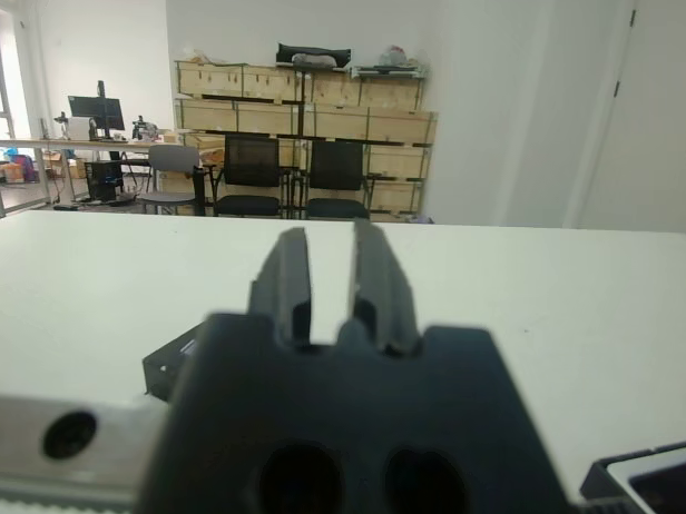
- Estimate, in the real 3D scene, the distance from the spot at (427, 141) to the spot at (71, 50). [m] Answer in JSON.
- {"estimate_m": 4.01}
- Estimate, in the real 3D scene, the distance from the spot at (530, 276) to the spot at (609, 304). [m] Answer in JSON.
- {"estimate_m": 0.09}
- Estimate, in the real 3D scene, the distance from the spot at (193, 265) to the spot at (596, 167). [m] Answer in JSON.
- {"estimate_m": 3.06}
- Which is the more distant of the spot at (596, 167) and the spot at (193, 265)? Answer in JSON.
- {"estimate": "spot at (596, 167)"}
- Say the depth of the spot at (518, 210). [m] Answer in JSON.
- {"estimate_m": 2.63}
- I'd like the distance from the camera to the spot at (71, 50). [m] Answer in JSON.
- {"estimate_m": 3.46}
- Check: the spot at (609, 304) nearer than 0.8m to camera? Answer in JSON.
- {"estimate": true}
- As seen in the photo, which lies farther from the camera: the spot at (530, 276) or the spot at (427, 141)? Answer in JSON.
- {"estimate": "spot at (427, 141)"}
